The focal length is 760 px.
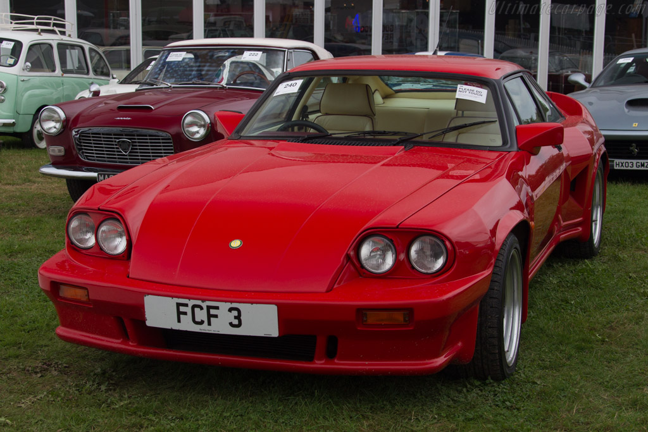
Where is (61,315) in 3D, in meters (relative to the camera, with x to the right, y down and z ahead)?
(-1.01, 0.38, 2.91)

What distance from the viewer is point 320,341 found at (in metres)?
2.60

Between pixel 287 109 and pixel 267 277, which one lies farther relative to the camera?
pixel 287 109

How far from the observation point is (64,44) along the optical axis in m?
11.3

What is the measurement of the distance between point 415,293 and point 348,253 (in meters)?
0.27

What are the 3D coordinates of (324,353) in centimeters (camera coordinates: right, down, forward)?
(0, 47, 262)

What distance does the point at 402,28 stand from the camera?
51.1ft

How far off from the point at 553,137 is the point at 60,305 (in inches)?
89.3

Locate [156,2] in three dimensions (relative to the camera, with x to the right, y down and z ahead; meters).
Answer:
(-3.39, -4.33, 15.37)

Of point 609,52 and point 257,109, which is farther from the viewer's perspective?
point 609,52

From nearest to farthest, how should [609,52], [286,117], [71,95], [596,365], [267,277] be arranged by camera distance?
[267,277], [596,365], [286,117], [71,95], [609,52]

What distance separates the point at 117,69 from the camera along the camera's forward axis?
1552 cm

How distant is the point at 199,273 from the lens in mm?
2643

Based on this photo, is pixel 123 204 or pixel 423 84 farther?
pixel 423 84

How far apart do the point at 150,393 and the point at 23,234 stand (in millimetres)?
3137

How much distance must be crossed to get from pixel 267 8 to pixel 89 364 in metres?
13.1

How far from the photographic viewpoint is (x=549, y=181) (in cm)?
381

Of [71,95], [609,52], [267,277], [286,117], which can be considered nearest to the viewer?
[267,277]

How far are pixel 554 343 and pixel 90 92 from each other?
268 inches

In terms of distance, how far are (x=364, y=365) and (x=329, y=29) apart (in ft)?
44.5

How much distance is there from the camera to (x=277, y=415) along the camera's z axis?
2.72 meters

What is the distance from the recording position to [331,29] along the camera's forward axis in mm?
15453

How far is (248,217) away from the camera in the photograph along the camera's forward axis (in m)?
2.78
